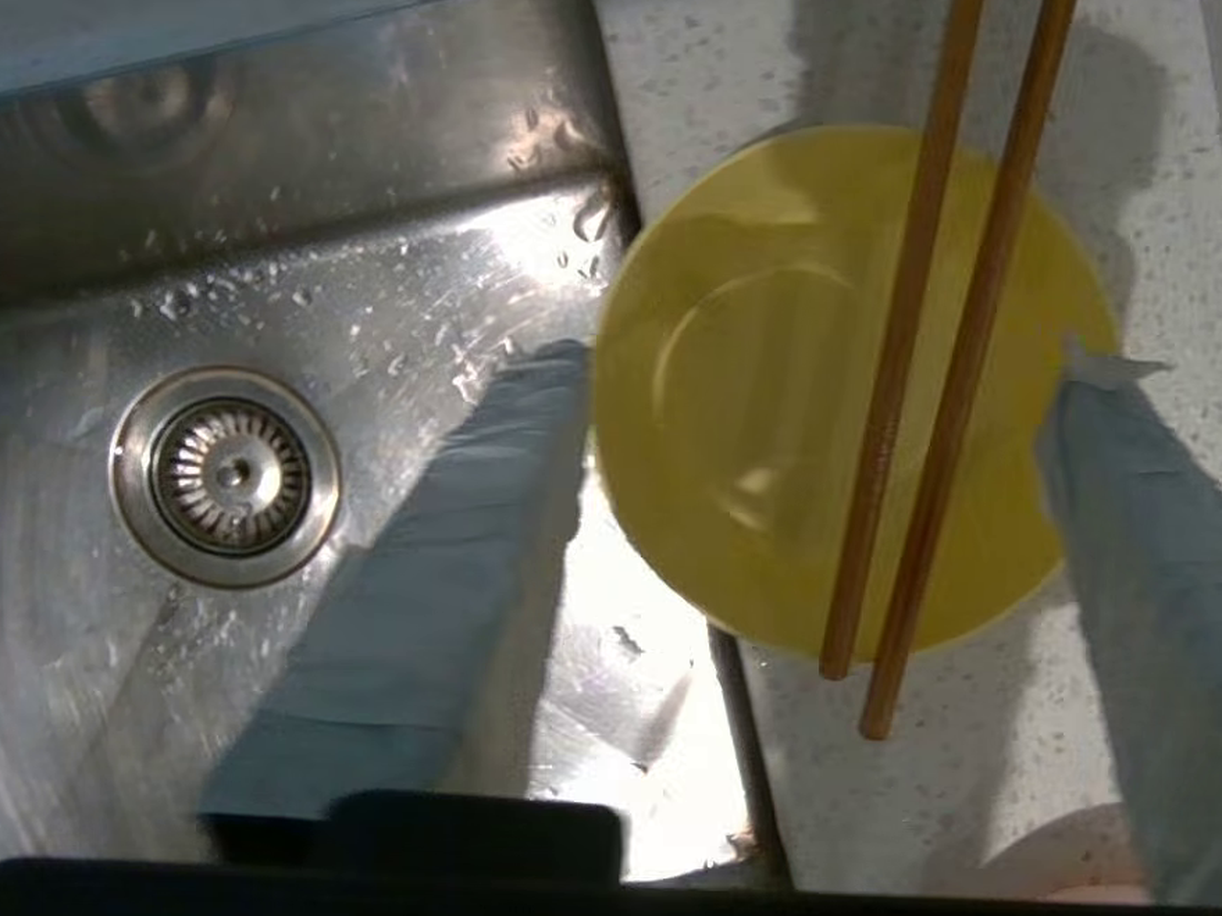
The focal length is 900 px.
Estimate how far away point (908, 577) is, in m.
0.226
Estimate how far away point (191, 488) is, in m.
0.479
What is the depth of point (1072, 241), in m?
0.233
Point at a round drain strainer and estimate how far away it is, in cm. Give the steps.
Location: (225, 471)
Edges: (119, 441), (333, 512)
Apparent size = sqrt((333 - 119)^2 + (512 - 441)^2) = 225 px
Actual size ≈ 11.9 cm
Depth = focal length * actual size / apparent size = 900 * 11.9 / 225 = 47.6 cm
